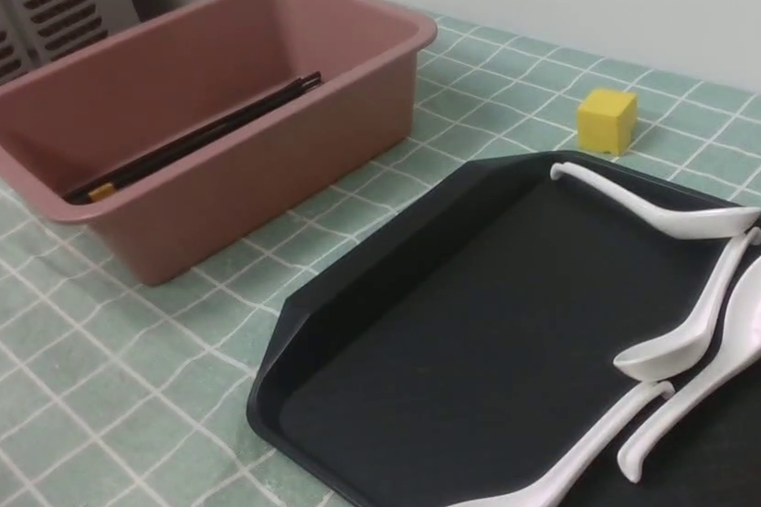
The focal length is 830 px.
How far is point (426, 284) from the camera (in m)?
0.525
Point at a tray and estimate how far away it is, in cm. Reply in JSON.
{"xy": [436, 378], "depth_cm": 46.5}
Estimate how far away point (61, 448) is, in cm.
46.6
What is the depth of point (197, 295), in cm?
55.2
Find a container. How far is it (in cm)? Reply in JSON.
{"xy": [164, 77], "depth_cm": 69.0}
